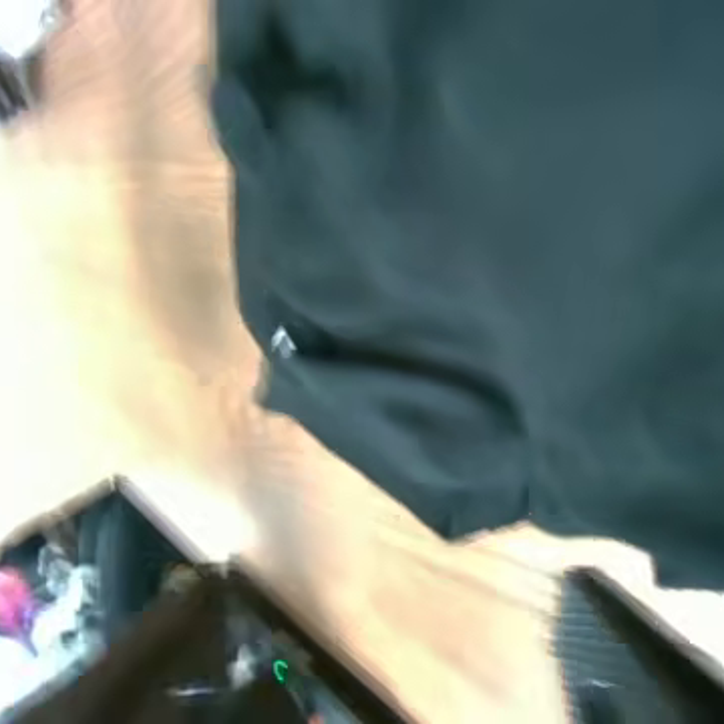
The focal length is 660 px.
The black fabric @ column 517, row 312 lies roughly 10.9 centimeters from the fingertips.
